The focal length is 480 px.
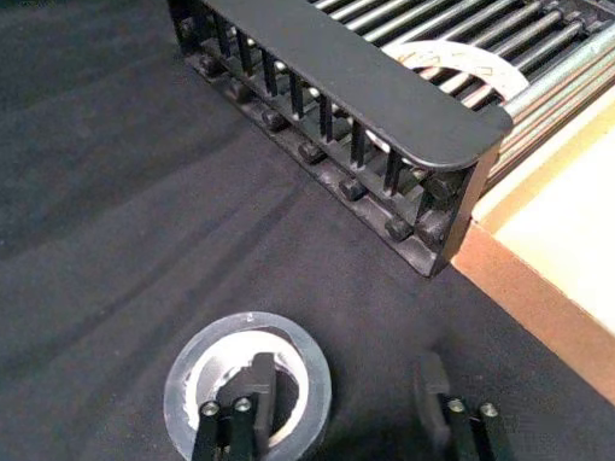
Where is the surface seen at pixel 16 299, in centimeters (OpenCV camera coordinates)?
(-13.3, 3.2, 22.1)

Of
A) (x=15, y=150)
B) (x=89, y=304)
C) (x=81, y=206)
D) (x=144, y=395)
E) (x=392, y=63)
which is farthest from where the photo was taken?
(x=15, y=150)

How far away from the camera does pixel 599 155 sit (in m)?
0.250

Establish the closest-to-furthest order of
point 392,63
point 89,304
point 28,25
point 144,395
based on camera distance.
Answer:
point 392,63
point 144,395
point 89,304
point 28,25

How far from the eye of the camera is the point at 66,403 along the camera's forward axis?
19.4cm

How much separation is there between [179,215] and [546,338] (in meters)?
0.180

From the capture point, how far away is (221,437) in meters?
0.154

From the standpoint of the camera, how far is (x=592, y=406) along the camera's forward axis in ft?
0.594

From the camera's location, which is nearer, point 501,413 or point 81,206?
point 501,413

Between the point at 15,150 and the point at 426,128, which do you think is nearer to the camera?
the point at 426,128

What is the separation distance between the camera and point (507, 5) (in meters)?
0.314

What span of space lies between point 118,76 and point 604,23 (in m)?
0.314

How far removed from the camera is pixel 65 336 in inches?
8.26

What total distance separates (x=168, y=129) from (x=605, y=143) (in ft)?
0.813

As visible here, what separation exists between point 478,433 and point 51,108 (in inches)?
11.47

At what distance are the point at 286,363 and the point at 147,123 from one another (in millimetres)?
175

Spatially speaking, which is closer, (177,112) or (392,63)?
(392,63)

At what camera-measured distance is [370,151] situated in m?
0.236

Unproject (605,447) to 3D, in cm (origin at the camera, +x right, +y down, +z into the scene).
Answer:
(11.2, 8.2, 17.3)

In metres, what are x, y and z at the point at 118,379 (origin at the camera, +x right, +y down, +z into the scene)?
(-0.077, 0.061, 0.198)

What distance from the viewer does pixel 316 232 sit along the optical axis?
0.233 m

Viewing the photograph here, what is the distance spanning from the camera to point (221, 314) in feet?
0.694

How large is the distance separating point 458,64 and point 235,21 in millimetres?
145
